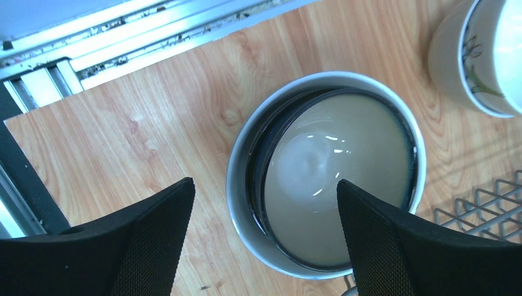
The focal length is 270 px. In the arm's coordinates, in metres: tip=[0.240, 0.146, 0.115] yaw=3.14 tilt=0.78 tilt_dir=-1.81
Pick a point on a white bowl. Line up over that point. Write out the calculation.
White bowl: pixel (492, 45)
Where the gripper would land: (259, 177)
Gap right in the image ≈ 0.164 m
Gap up in the image ≈ 0.089 m
Image right, in the arm's axes = (cos(yaw), sin(yaw)) = (cos(3.14), sin(3.14)) = (-1.000, 0.002)
Image up, in the arm's axes = (-sin(yaw), cos(yaw)) = (-0.002, -1.000)
Move = gap right × image right + gap up × image up = 0.164 × (-1.000, 0.002) + 0.089 × (-0.002, -1.000) = (-0.164, -0.089) m
New position = tip + move = (0.240, 0.146) + (-0.164, -0.089) = (0.076, 0.057) m
Length of the move = √((-0.164)² + (-0.089)²) = 0.187 m
Lined up before moving (within 0.02 m)? 0.187 ≥ 0.02, so no
